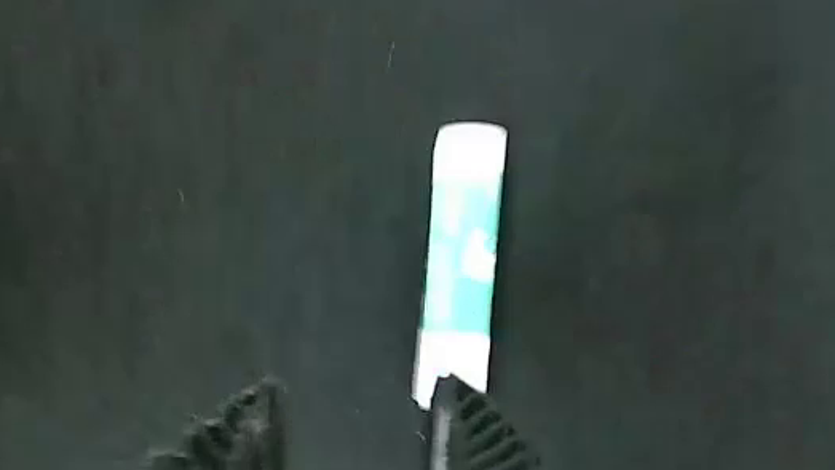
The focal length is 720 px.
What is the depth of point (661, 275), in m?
0.225
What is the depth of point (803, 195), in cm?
22.9
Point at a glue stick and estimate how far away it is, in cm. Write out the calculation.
Location: (462, 261)
Edge pixels: (427, 263), (495, 269)
Span in pixels = √((495 - 427)² + (269 - 263)²) = 68 px
Actual span ≈ 1.9 cm
Depth = focal length × actual span / span in pixels = 720 × 1.9 / 68 = 20.1 cm
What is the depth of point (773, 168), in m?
0.228
